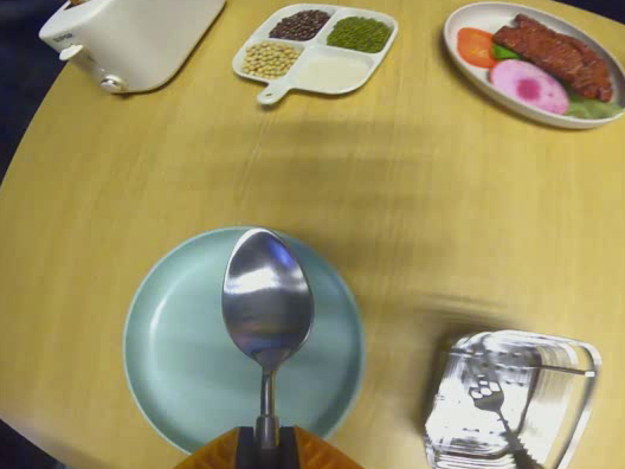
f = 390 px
What's the z-distance of the oval dish at (535, 66) from the camera?
=> 301 millimeters
need distance the white toaster at (137, 19) to the surface at (246, 135)
=> 204 millimeters
From where this photo was taken, how far away is the table at (96, 231)?
=> 368 millimeters
which is nearer, the surface at (375, 405) or the pale green plate at (179, 361)
=> The surface at (375, 405)
Quick one: depth of the white toaster at (137, 19)?
=> 327 millimeters
Estimate the real-world distance between the oval dish at (535, 66) and the pale green plate at (179, 361).
=> 455 millimeters
At what distance from the camera does the surface at (246, 135) appear?
=> 361 millimeters
